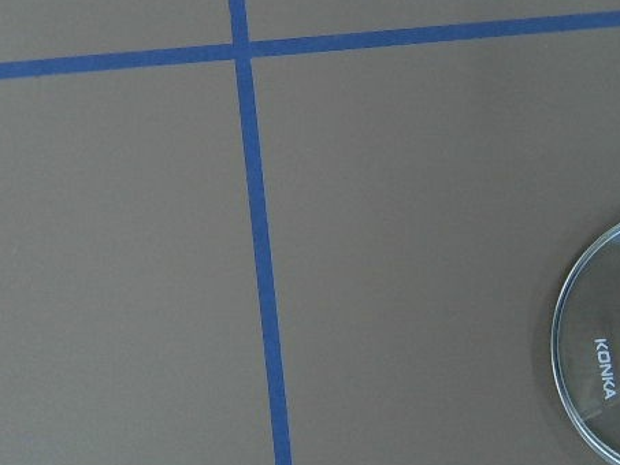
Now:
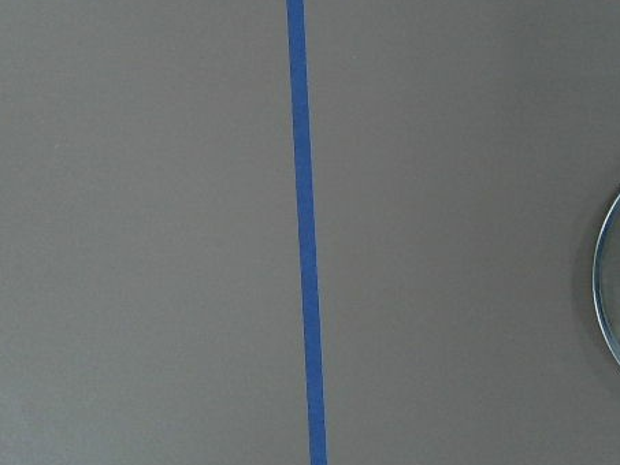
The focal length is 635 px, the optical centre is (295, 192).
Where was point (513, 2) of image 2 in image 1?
[457, 88]
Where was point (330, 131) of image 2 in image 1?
[288, 222]
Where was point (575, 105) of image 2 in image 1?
[523, 184]
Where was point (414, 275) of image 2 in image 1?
[377, 359]
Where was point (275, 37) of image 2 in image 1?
[229, 133]
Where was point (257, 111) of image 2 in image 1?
[215, 206]
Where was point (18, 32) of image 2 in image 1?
out of view
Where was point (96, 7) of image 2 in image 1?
[51, 112]
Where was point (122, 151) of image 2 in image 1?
[82, 252]
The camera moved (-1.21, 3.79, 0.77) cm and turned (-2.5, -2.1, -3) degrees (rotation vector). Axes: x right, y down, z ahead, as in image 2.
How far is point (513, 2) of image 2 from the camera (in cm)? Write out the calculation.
Match in image 1: (457, 88)
Lens distortion: small
With the camera's turn undone = (457, 88) rotated by (2.5, 2.1, 3) degrees = (489, 68)
Disparity in y = 68 - 2 = 66 px
Pixels from centre = 68 - 192 = -124 px
Depth = (focal length * move down - pixels from centre * move ahead) / disparity = (635 * 3.79 - (-124) * 0.77) / 66 = (2406.65 - (-95.48)) / 66 = 2502.13 / 66 = 37.9 cm
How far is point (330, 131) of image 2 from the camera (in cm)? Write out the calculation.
Match in image 1: (288, 222)
Lens distortion: small
With the camera's turn undone = (288, 222) rotated by (2.5, 2.1, 3) degrees = (310, 194)
Disparity in y = 194 - 131 = 63 px
Pixels from centre = 194 - 192 = 2 px
Depth = (focal length * move down - pixels from centre * move ahead) / disparity = (635 * 3.79 - 2 * 0.77) / 63 = (2406.65 - 1.54) / 63 = 2405.11 / 63 = 38.2 cm
